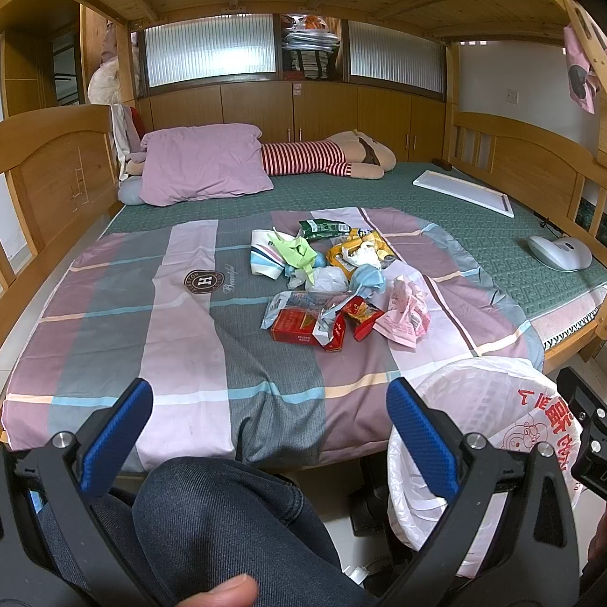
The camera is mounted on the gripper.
Operator: To keep the striped paper cup from colliding with the crumpled pink wrapper, which sideways direction in the image should it not be moved, left or right?
[A] left [B] right
Robot: [B] right
Operator: A gripper starting at the camera moves straight at a fixed speed. Which of the green snack packet near <325, 229> or the crumpled pink wrapper takes more time to reach?
[A] the green snack packet [B] the crumpled pink wrapper
Robot: [A] the green snack packet
Operator: Someone says the green snack packet near <325, 229> is nearer to the camera than the crumpled pink wrapper. Are they right?
[A] no [B] yes
Robot: [A] no
Operator: If the camera were pointing due north, would the striped paper cup be east or west of the blue face mask?
[A] east [B] west
Robot: [B] west
